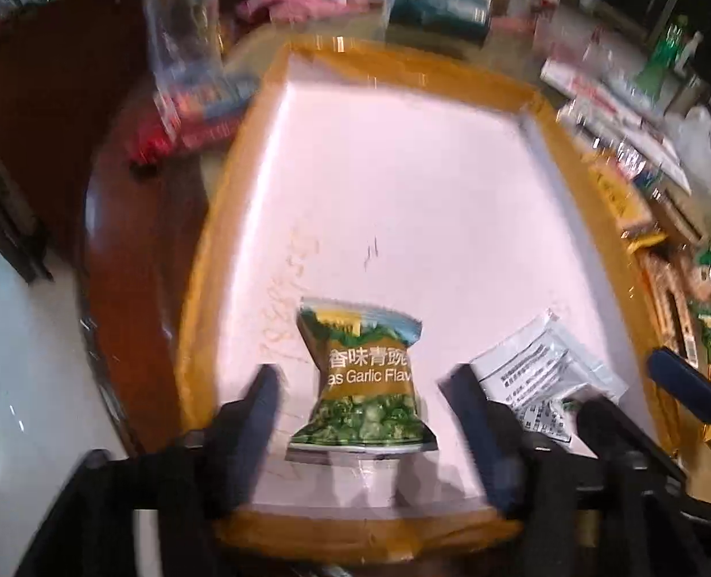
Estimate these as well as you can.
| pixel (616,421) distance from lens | 89 millimeters |
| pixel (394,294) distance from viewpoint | 174 millimeters |
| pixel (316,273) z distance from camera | 173 millimeters |
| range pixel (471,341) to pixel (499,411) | 84 millimeters |
